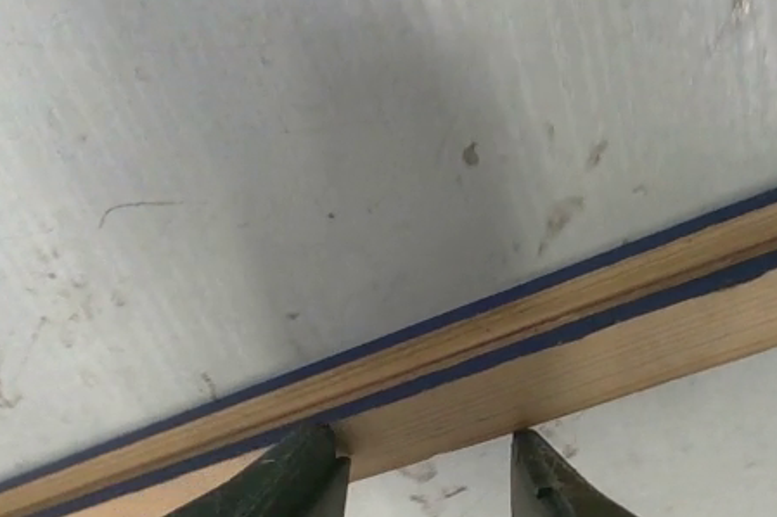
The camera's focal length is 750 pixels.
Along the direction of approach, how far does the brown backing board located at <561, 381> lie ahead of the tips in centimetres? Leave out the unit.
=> 1.6
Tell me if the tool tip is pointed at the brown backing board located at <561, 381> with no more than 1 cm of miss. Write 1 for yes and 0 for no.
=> 0
